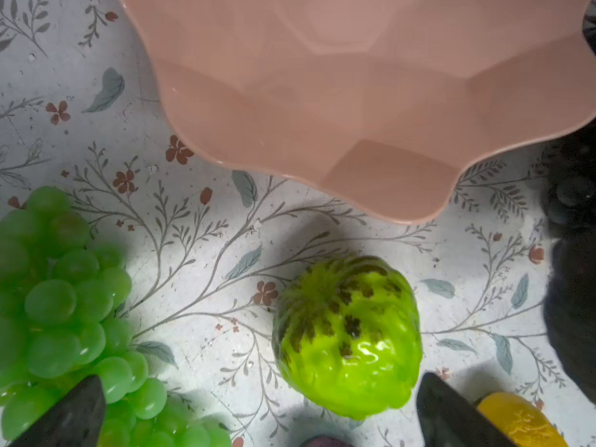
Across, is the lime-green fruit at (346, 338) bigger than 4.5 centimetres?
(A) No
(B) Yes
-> (B) Yes
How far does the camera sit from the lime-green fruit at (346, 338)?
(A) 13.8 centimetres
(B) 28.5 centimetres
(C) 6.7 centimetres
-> (A) 13.8 centimetres
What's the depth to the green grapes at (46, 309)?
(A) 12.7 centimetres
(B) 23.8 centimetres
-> (A) 12.7 centimetres
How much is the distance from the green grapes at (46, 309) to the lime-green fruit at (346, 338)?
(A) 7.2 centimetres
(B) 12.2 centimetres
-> (B) 12.2 centimetres
